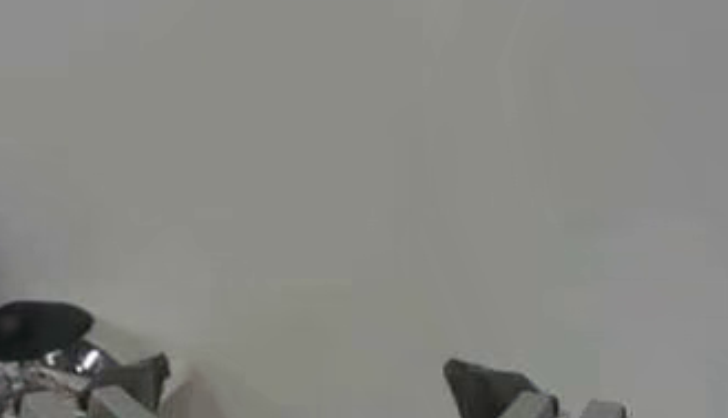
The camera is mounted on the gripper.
Work out how far the spot at pixel 618,138 is from the camera's viewpoint. Give it in millimetres.
654 millimetres
Find the distance between the spot at pixel 633,315 and the spot at pixel 346,366. Give it in millimetres.
270 millimetres
In this photo, does the spot at pixel 89,266 lie less than 300 millimetres from the point the shot was taken from?
No
Give me the range from the camera to the spot at pixel 633,315. Give it in millimetres.
669 millimetres
Tell me the distance from the viewpoint to the spot at pixel 576,299. Give it in millimetres.
678 millimetres
